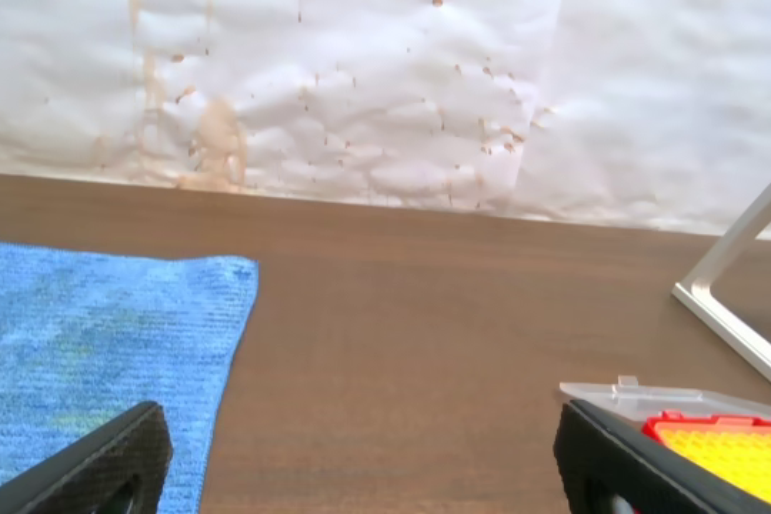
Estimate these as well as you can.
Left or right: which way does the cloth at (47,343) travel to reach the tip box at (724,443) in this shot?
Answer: Right
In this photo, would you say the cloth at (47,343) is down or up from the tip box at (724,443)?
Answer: Up
